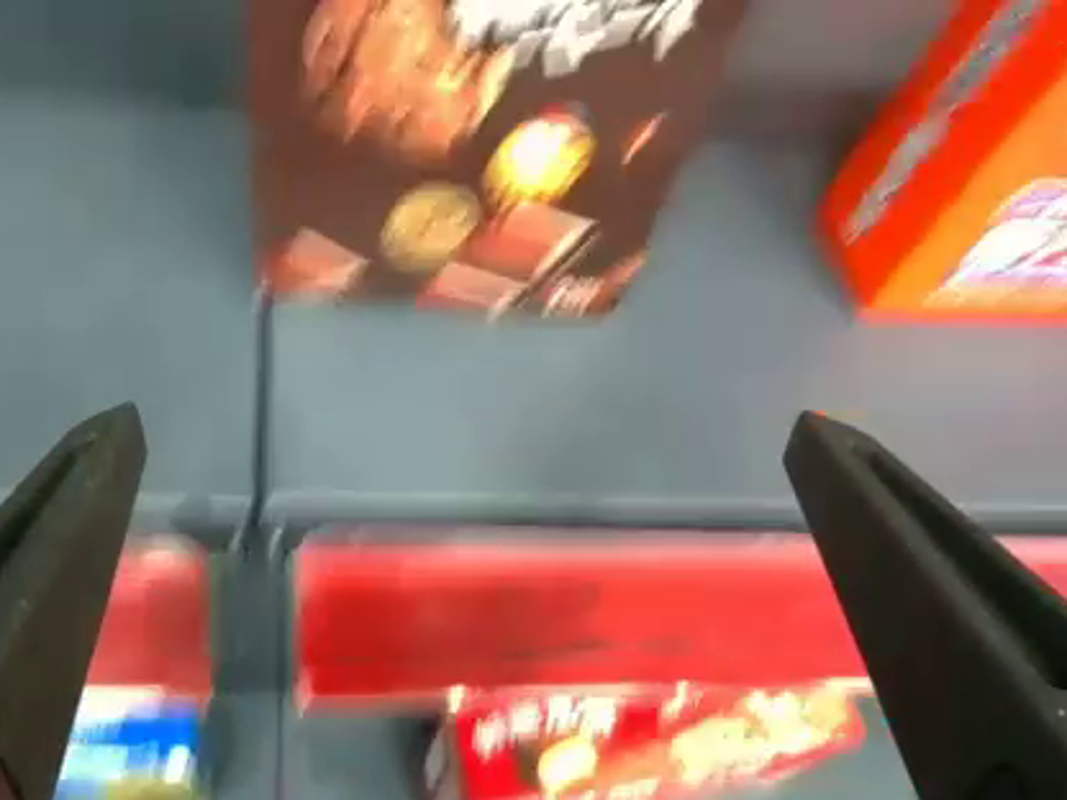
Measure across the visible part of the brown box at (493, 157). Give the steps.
Real size ≈ 9.1 cm
Edges: (255, 157), (683, 157)
Size in pixels = 683 − 255 = 428 px
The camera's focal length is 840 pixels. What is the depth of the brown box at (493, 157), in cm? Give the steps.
Distance from the camera = focal length × real size / size in pixels = 840 × 9.1 / 428 = 17.9 cm
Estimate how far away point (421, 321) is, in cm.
21.3
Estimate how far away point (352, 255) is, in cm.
20.0
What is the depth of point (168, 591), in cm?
17.7
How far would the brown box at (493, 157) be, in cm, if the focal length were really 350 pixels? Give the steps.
Distance from the camera = focal length × real size / size in pixels = 350 × 9.1 / 428 = 7.4 cm
